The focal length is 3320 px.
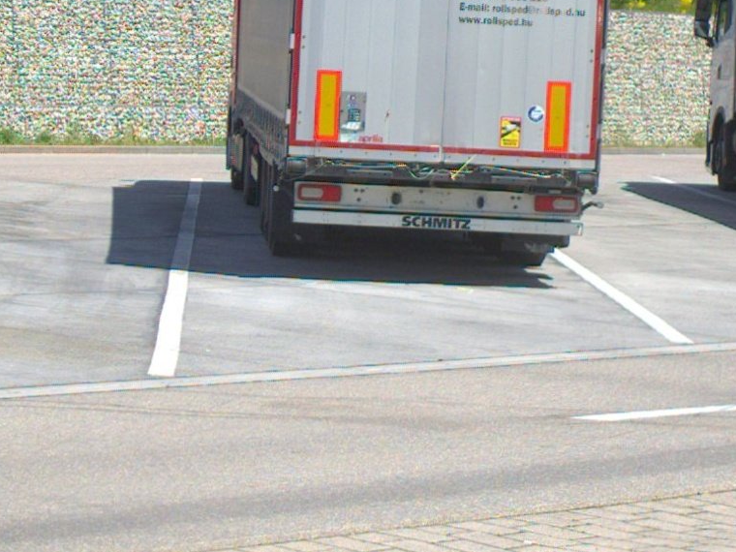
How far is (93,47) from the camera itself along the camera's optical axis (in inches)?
2114

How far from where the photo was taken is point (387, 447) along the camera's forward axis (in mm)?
15030

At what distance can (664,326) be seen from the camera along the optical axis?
937 inches

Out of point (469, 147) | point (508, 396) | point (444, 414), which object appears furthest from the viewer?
point (469, 147)

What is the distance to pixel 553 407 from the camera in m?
17.3

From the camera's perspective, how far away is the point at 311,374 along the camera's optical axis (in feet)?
63.8

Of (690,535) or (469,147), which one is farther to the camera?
(469,147)

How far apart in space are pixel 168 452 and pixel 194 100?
134 ft

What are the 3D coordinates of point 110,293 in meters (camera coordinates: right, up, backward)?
(-1.88, -0.13, -24.31)

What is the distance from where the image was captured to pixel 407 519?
12.3 metres

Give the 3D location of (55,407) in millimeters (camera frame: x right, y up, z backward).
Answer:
(-1600, -670, -17005)

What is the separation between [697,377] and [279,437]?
4.88 meters

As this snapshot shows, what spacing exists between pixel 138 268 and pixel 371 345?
5.89 m

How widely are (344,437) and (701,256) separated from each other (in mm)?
16553

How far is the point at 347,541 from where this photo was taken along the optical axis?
10452 mm

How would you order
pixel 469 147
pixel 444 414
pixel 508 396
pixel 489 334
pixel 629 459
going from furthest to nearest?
pixel 469 147
pixel 489 334
pixel 508 396
pixel 444 414
pixel 629 459

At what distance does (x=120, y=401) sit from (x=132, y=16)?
37.4 meters

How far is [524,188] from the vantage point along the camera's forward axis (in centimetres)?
2876

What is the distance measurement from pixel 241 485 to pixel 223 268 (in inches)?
550

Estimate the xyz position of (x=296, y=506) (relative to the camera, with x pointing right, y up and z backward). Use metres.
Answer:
(-0.27, -0.86, -12.49)

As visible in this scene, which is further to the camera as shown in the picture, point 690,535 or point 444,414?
point 444,414

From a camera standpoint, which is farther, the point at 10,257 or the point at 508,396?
the point at 10,257

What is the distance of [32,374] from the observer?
61.4 feet
